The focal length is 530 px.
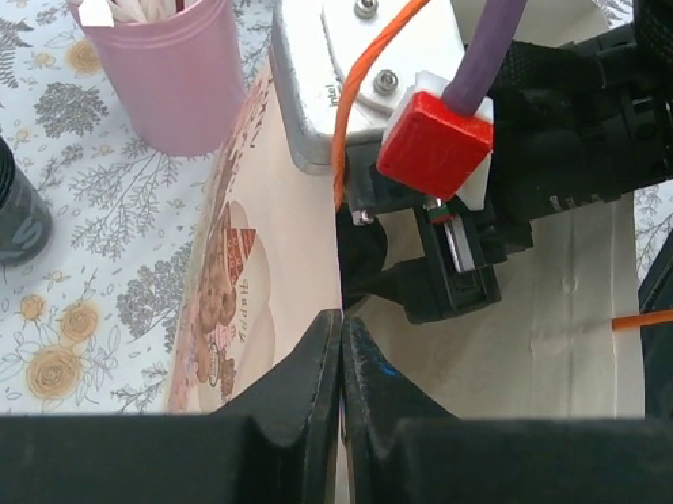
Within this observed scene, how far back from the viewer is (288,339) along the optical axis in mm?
168

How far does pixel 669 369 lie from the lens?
43.3 cm

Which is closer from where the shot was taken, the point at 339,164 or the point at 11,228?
the point at 339,164

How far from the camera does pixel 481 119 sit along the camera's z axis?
0.379ft

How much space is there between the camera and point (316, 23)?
0.129 metres

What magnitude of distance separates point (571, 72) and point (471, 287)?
0.079 meters

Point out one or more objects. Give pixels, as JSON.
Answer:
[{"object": "paper bag", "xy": [248, 297]}]

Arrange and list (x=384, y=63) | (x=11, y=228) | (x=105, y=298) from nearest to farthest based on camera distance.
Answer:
(x=384, y=63) → (x=11, y=228) → (x=105, y=298)

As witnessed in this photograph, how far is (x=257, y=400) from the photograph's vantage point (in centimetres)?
8.5

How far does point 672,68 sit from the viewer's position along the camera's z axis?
149 millimetres

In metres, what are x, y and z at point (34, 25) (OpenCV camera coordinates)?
(-0.282, -0.212, 0.501)

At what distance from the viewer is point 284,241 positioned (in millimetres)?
169

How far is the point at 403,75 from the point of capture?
125 millimetres

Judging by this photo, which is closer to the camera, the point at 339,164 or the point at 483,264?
the point at 339,164

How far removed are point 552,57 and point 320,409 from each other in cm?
15.1

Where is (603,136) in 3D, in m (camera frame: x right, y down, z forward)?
(0.089, -0.039, 0.176)

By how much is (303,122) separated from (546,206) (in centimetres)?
11.0

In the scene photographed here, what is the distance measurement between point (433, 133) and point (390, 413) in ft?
0.201
